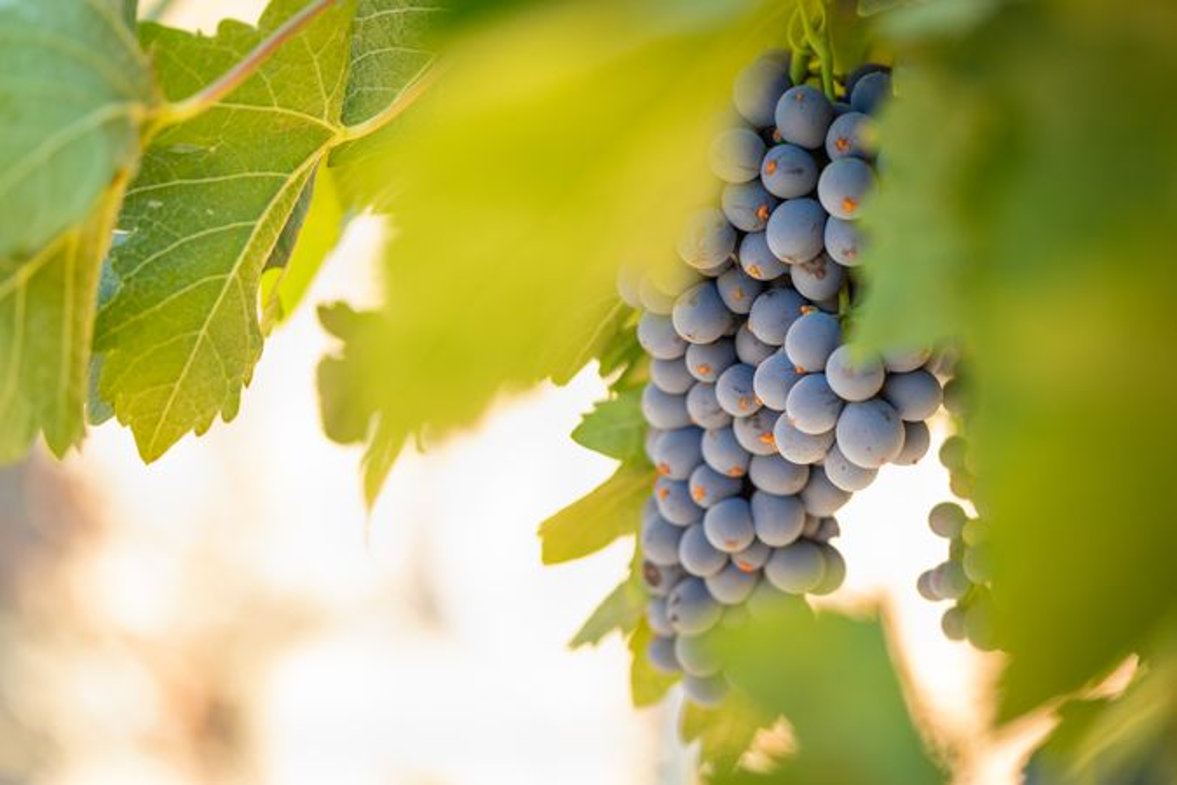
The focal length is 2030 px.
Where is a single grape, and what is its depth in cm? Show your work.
Location: (762, 88)
Opposite edges: (748, 121), (776, 51)
Apparent size = √((776 - 748)² + (121 - 51)²) = 75 px
Physical size ≈ 1.8 cm
Depth = focal length × physical size / apparent size = 2030 × 1.8 / 75 = 48.7 cm
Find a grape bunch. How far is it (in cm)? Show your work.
Location: (768, 370)
Opposite edges: (710, 705), (809, 88)
Apparent size = √((809 - 710)² + (705 - 88)²) = 625 px
Physical size ≈ 15.4 cm
Depth = focal length × physical size / apparent size = 2030 × 15.4 / 625 = 50.0 cm
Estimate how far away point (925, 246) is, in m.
0.362
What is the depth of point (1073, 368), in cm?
32.2
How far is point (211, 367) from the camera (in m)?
0.527
